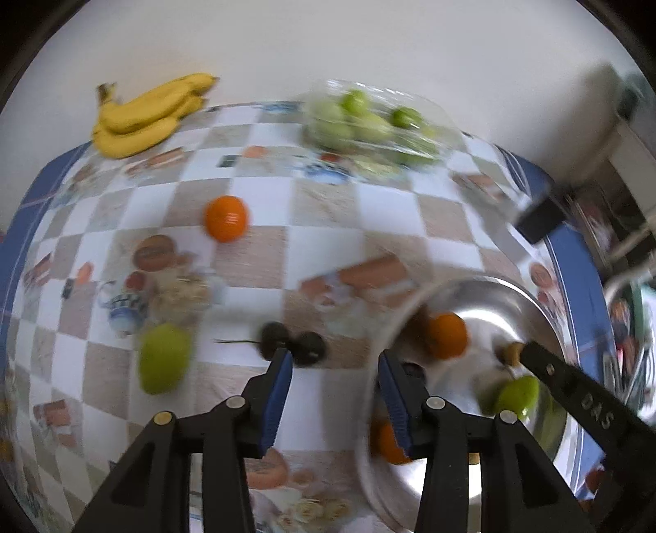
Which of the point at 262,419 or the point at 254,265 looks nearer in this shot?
the point at 262,419

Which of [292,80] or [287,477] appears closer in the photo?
[287,477]

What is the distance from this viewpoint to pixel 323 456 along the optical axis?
15.3cm

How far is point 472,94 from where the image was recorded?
282 mm

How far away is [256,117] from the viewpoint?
0.294m

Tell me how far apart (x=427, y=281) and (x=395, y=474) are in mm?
167

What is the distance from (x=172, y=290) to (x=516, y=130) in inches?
23.91

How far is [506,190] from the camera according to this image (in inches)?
11.89

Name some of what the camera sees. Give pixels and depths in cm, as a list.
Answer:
- green fruit (164, 363): 13.5 cm

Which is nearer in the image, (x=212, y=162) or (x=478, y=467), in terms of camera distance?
(x=478, y=467)

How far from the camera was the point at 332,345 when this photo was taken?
7.38 inches

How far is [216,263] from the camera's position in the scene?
0.659ft

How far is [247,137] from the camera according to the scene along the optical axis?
27.1cm

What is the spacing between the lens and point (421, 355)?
19.0cm

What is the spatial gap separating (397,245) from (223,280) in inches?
6.28

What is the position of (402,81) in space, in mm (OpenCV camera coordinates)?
(109, -326, 286)

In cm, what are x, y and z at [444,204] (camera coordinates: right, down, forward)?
(13.1, -9.9, 26.3)

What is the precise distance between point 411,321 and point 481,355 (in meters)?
0.090
